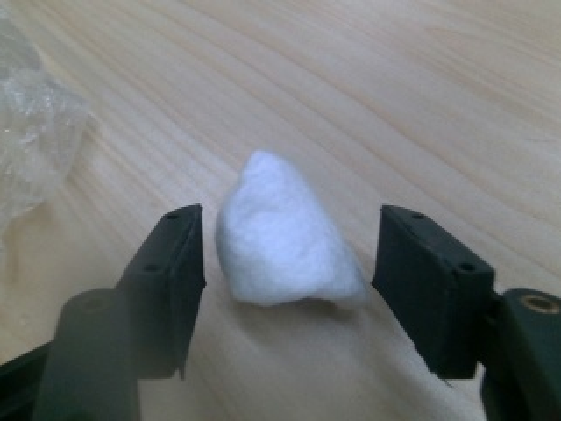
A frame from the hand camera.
Range to the white cotton wad at (x=284, y=232) in metres?
=> About 0.092 meters.
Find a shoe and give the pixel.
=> Not in frame.
